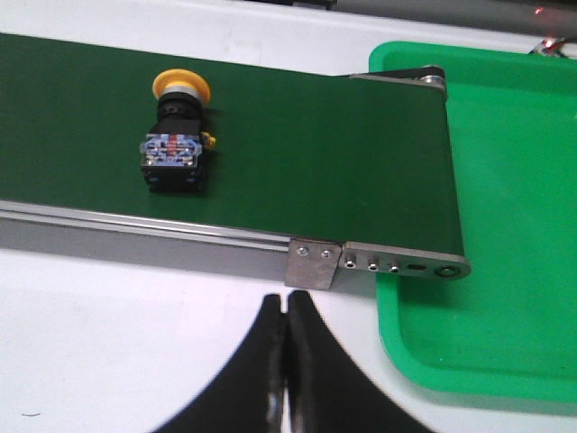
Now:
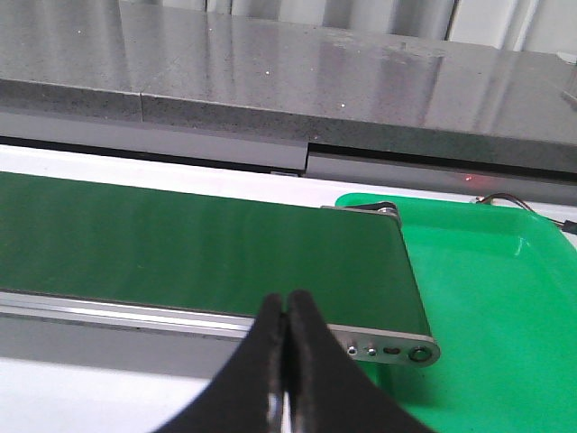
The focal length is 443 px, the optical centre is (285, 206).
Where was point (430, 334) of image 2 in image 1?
[463, 253]
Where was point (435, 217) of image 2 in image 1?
[490, 73]
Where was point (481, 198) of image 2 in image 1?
[550, 44]
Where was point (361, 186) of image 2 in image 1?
[403, 24]
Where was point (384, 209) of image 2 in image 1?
[429, 78]
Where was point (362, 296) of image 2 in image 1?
[391, 203]
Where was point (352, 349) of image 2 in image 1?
[373, 266]
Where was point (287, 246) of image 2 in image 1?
[307, 135]
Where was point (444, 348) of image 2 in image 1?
[474, 241]
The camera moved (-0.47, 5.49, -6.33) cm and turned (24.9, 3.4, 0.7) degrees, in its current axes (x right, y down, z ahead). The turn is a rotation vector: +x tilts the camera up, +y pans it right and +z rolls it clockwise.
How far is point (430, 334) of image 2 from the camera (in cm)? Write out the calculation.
Same point in image 1: (463, 253)
Lens distortion: small
Without the rotation = (463, 253) rotated by (-24.9, -3.4, -0.7) degrees = (460, 465)
Parallax in y = 465 - 334 = 131 px
Pixels from centre = 465 - 206 = 259 px
Depth = (focal length · move down - pixels from centre · move ahead) / parallax = (443 · 5.49 - 259 · (-6.33)) / 131 = (2432.07 - (-1639.47)) / 131 = 4071.54 / 131 = 31.1 cm
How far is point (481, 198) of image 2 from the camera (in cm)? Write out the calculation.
Same point in image 1: (550, 44)
Lens distortion: small
Without the rotation = (550, 44) rotated by (-24.9, -3.4, -0.7) degrees = (501, 242)
Parallax in y = 242 - 198 = 44 px
Pixels from centre = 242 - 206 = 36 px
Depth = (focal length · move down - pixels from centre · move ahead) / parallax = (443 · 5.49 - 36 · (-6.33)) / 44 = (2432.07 - (-227.88)) / 44 = 2659.95 / 44 = 60.5 cm
